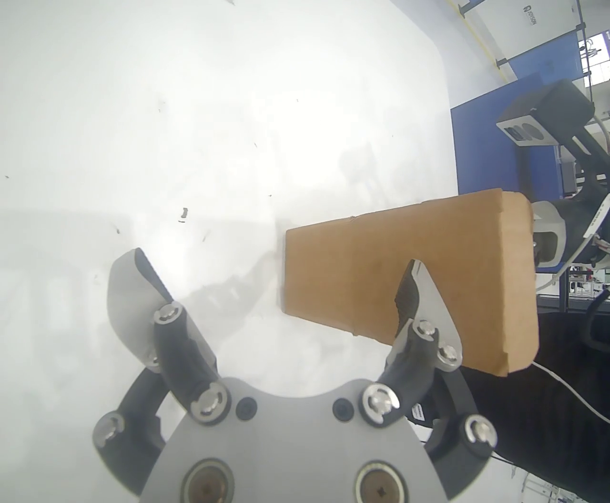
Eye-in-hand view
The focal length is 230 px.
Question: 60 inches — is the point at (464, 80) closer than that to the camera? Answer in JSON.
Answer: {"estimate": false}

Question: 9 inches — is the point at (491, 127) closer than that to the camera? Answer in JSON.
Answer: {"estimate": false}

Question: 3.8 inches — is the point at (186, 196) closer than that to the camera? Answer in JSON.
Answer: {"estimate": false}

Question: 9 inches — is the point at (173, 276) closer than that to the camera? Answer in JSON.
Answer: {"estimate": true}

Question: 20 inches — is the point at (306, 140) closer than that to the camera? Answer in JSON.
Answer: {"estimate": true}

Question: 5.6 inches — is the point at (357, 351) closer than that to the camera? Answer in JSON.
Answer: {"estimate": false}

